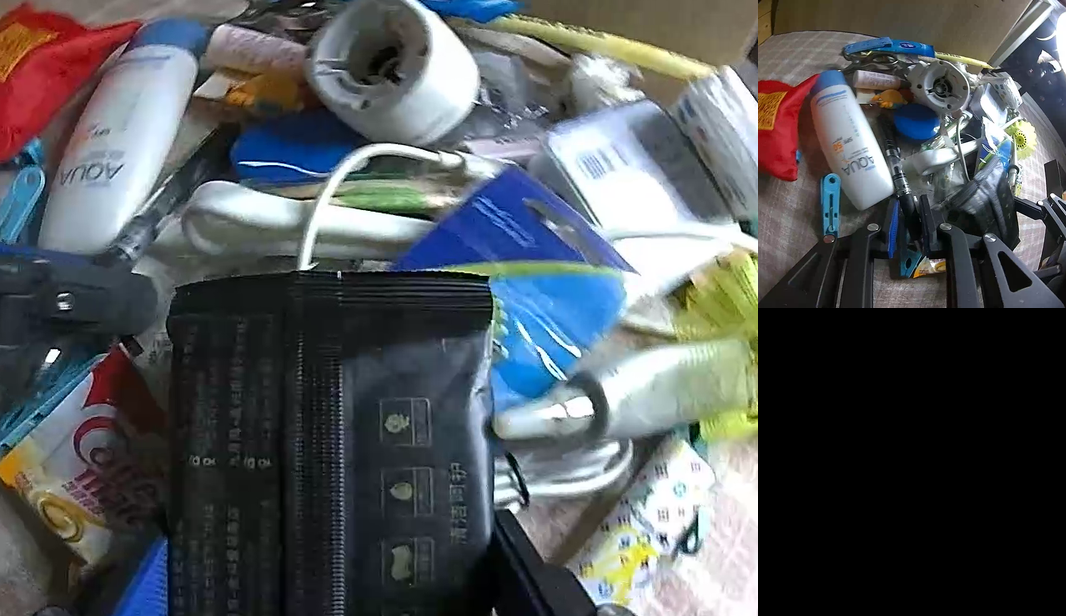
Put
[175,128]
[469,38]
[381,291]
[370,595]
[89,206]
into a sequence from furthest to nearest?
[469,38]
[175,128]
[89,206]
[381,291]
[370,595]

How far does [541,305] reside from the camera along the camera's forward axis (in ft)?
0.434

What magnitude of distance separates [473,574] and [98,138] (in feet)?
0.632

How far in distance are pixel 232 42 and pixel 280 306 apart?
0.524 ft

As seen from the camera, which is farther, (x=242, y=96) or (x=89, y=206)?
(x=242, y=96)

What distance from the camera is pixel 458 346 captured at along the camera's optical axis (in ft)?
0.372

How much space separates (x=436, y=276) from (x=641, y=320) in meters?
0.099

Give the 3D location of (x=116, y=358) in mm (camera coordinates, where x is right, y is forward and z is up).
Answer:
(-75, 133, -13)

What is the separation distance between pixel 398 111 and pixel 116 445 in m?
0.135

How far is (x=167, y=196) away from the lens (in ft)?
0.582

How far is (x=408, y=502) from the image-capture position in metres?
0.099

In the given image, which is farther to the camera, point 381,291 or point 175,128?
point 175,128

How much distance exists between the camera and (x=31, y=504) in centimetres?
11.3

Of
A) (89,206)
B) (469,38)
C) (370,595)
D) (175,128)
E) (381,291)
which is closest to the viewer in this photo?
(370,595)

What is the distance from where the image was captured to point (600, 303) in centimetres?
13.3

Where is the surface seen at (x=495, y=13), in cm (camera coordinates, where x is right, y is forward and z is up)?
(6.4, 23.7, 15.8)

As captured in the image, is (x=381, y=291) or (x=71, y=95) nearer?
(x=381, y=291)

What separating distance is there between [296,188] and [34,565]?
0.486 ft

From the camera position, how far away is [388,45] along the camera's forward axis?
169 mm

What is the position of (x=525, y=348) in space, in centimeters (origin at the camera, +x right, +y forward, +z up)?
(3.8, 12.8, -1.0)

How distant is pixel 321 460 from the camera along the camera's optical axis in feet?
0.329

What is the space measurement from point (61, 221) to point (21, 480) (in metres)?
0.091

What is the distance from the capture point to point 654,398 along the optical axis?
0.123 metres
